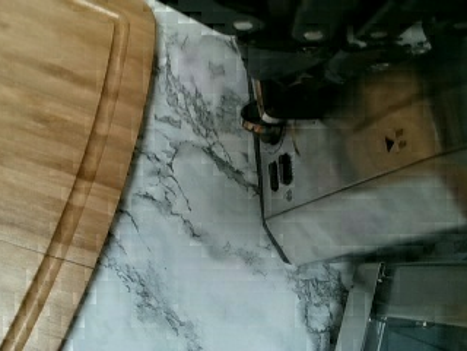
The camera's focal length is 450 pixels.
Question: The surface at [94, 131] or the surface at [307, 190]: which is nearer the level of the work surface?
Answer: the surface at [94, 131]

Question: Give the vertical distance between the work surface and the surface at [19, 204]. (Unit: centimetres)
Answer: 1.8 centimeters

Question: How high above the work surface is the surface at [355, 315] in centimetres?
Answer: 4.8 centimeters

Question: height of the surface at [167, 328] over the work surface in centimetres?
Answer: 0.0 centimeters

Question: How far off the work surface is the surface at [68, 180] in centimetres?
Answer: 1.8 centimeters

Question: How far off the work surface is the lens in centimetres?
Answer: 27.2 centimeters

